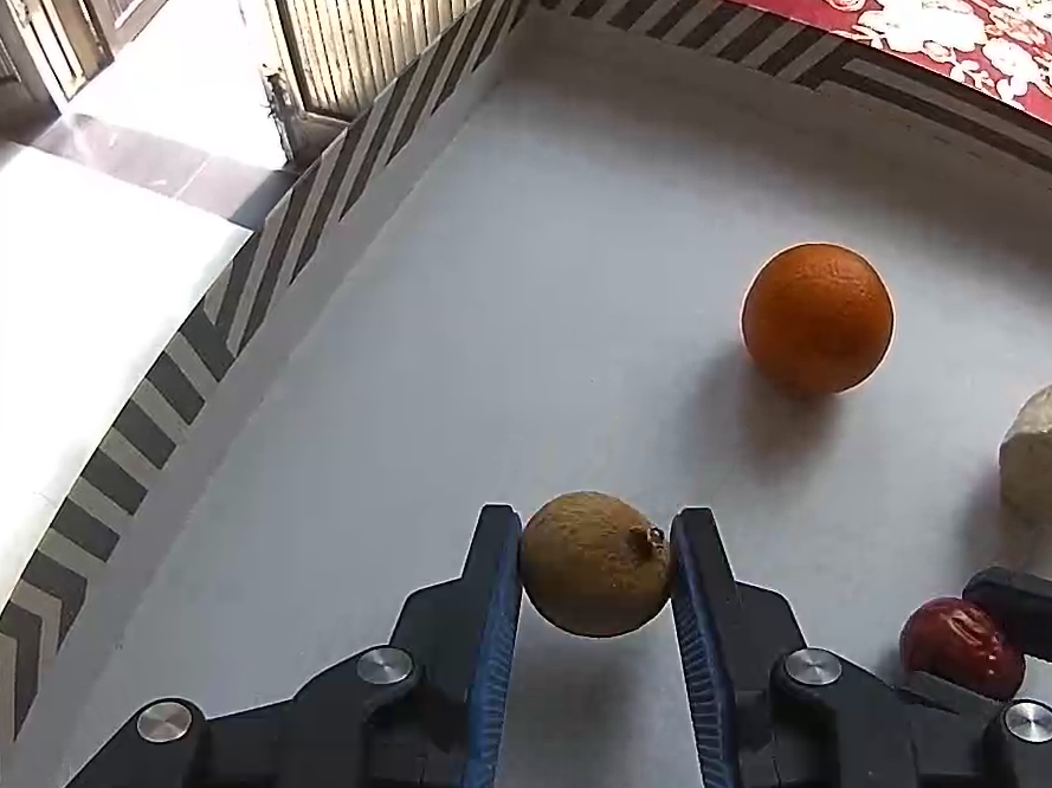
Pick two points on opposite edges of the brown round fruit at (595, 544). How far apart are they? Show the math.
Real size ≈ 2.3 cm
Endpoints: (595, 492), (595, 638)
Size in pixels = 638 - 492 = 146 px
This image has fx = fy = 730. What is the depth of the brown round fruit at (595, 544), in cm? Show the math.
Distance from the camera = focal length * real size / size in pixels = 730 * 2.3 / 146 = 11.5 cm
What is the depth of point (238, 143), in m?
1.31
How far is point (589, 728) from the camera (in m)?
0.12
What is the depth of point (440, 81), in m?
0.18
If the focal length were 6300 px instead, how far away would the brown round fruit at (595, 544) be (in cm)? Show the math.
Distance from the camera = focal length * real size / size in pixels = 6300 * 2.3 / 146 = 99.2 cm
